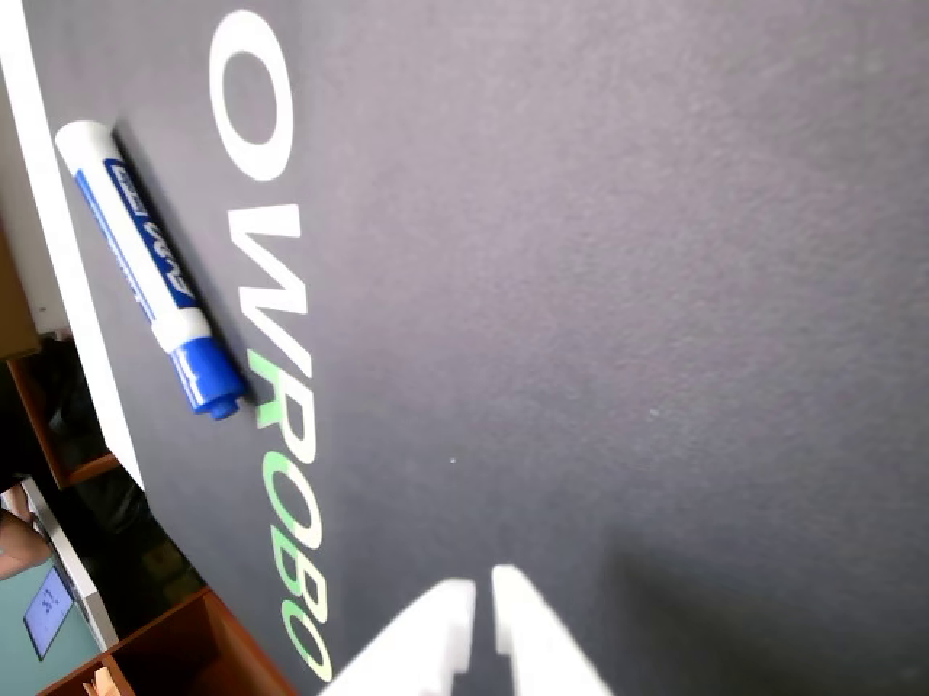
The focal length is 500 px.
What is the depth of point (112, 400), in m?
0.34
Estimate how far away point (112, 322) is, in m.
0.28
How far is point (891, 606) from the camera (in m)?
0.07
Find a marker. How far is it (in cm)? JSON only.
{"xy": [211, 383], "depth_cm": 17.4}
